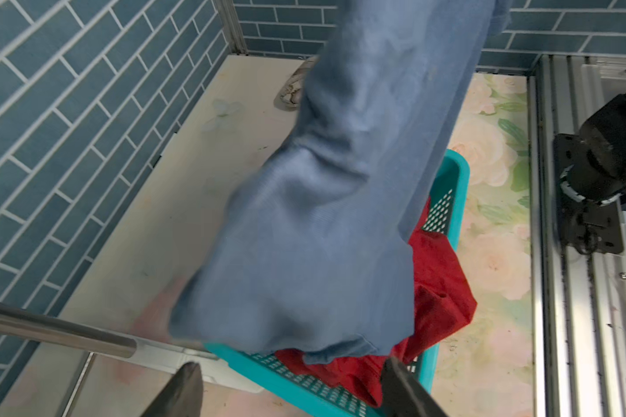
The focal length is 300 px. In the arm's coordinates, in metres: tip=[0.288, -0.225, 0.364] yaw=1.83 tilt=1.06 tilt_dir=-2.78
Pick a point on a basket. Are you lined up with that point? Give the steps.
Basket: at (333, 405)
Where the gripper would land if lowered straight down: (334, 392)
Gap right in the image ≈ -0.001 m
Gap up in the image ≈ -0.010 m
Image right, in the arm's axes = (cos(yaw), sin(yaw)) = (cos(1.83), sin(1.83)) = (-0.256, 0.967)
Image up, in the arm's axes = (-sin(yaw), cos(yaw)) = (-0.967, -0.256)
Move = gap right × image right + gap up × image up = -0.001 × (-0.256, 0.967) + (-0.010) × (-0.967, -0.256) = (0.010, 0.002) m
New position = tip + move = (0.288, -0.225) + (0.010, 0.002) = (0.298, -0.223) m
Length of the move = √(0.010² + 0.002²) = 0.010 m
Lined up (within 0.02 m)? 0.010 < 0.02, so yes
